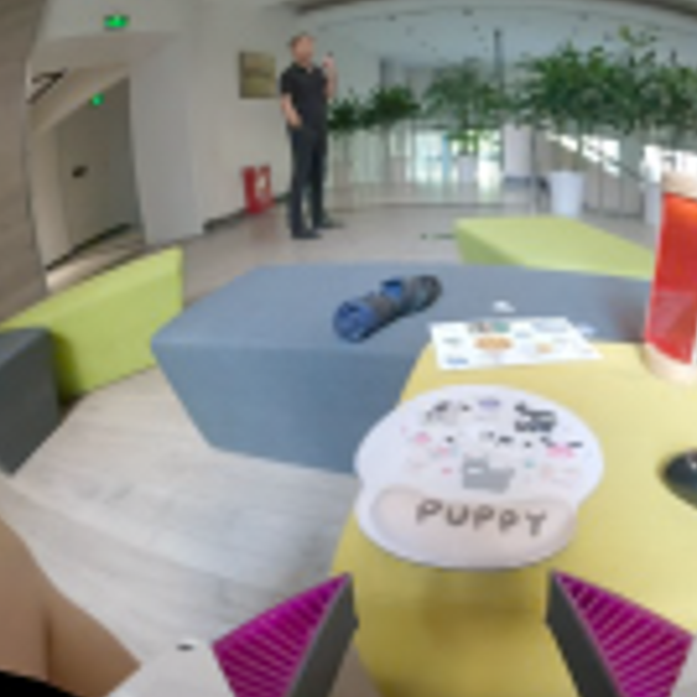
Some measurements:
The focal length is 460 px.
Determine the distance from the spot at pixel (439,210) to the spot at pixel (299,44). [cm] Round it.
219 centimetres

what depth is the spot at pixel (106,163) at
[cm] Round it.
545 centimetres

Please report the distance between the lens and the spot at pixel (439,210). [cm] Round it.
434 centimetres

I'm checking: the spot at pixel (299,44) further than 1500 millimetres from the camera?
yes

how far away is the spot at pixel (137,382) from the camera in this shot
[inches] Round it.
68 inches

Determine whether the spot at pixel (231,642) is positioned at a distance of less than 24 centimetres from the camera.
yes

